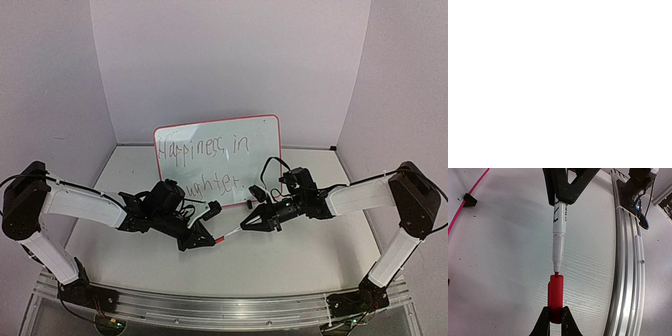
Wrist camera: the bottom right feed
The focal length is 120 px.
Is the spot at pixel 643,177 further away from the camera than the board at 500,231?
yes
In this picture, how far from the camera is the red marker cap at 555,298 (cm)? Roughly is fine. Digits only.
9
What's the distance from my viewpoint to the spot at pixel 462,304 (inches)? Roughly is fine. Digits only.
5
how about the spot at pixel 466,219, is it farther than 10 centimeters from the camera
yes
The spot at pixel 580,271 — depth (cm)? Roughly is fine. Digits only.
21
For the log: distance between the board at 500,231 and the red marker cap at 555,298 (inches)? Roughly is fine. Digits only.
6
